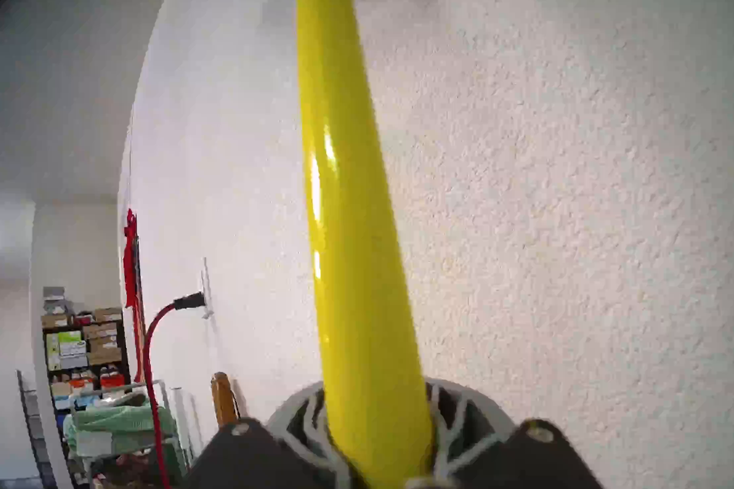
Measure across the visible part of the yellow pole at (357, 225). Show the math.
Real span ≈ 2.5 cm
Edges: (310, 234), (394, 219)
Apparent span = sqrt((394 - 310)^2 + (234 - 219)^2) = 85 px
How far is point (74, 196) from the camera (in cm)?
279.6
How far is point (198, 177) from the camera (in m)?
0.662
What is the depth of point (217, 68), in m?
0.590
